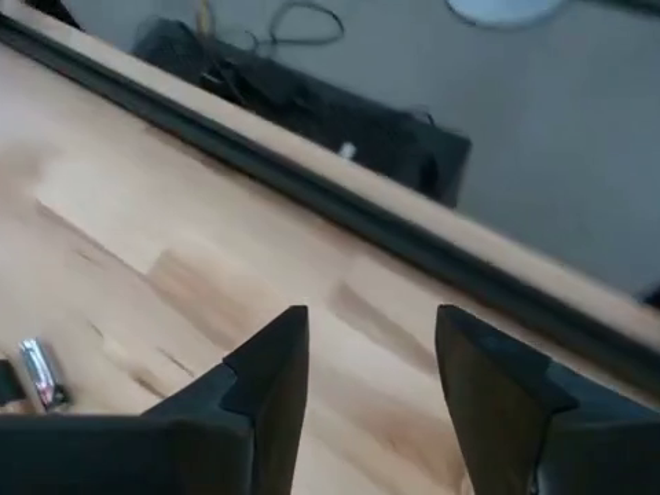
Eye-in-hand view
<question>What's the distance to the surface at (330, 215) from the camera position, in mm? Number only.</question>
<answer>284</answer>
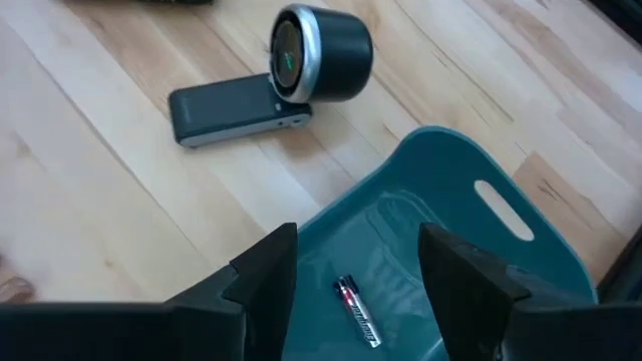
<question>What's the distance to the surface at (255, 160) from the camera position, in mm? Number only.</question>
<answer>250</answer>
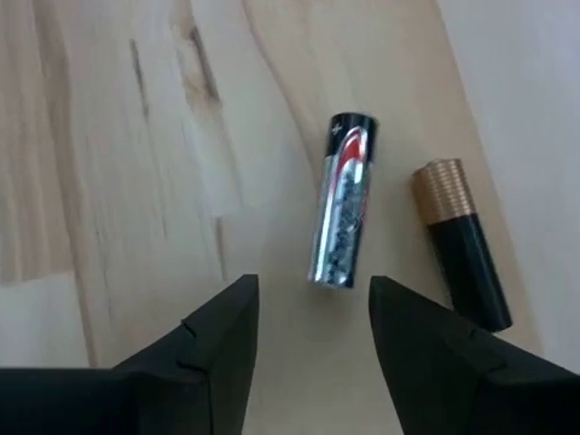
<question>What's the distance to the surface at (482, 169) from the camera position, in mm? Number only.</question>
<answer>123</answer>
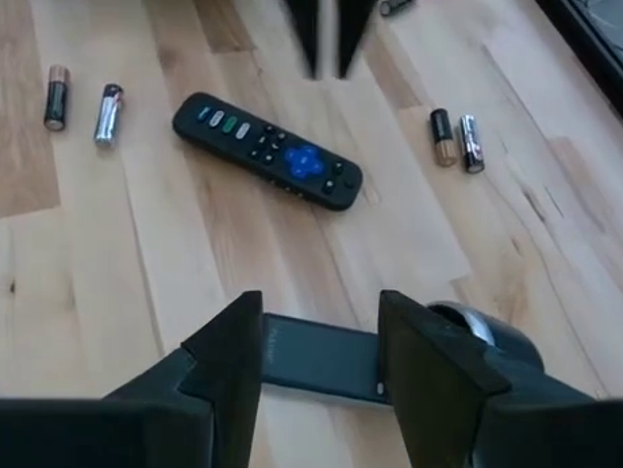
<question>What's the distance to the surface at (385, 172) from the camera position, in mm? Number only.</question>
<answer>342</answer>
